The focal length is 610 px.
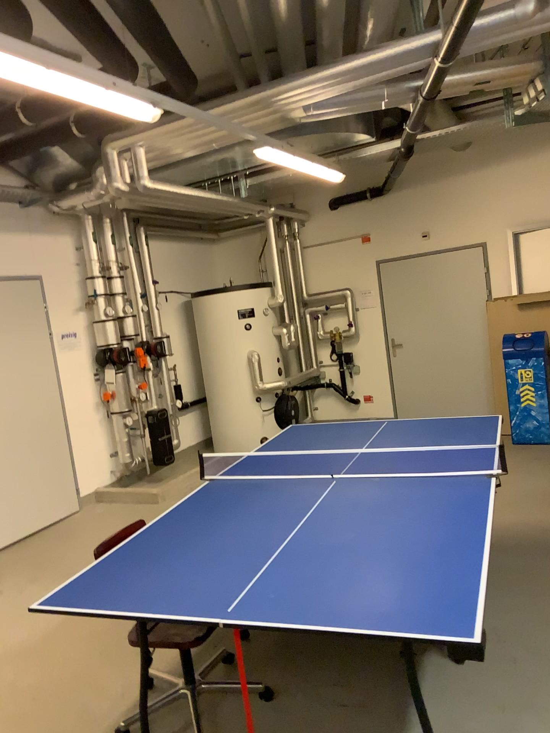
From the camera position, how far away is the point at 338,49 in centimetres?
406

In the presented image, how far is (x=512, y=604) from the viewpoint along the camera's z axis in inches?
121

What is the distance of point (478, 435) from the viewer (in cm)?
360

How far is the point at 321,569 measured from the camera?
2.08 meters

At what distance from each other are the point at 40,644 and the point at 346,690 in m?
1.75

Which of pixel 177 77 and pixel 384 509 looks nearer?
pixel 384 509

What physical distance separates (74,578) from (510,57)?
3.91 m

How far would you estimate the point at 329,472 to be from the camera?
3096 mm

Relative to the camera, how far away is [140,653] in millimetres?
2428

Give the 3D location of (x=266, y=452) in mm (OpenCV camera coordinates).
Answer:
(-43, 550, 3564)

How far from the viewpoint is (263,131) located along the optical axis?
443cm

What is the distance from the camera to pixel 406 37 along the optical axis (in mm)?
3785

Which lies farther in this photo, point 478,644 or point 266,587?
point 266,587

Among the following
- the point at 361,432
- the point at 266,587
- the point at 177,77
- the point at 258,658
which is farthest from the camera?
the point at 177,77

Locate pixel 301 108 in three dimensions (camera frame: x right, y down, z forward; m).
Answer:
(0.18, -1.68, 4.09)

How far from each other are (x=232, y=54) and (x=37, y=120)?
1.58 m

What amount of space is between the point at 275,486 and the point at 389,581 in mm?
1164

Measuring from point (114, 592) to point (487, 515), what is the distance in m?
1.43

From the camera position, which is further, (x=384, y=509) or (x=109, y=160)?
(x=109, y=160)

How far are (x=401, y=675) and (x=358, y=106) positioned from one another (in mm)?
3584

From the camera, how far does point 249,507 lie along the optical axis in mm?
2822

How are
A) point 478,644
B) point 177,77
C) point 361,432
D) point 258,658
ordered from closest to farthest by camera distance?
1. point 478,644
2. point 258,658
3. point 361,432
4. point 177,77

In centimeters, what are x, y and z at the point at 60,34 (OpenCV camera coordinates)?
(-131, -199, 373)
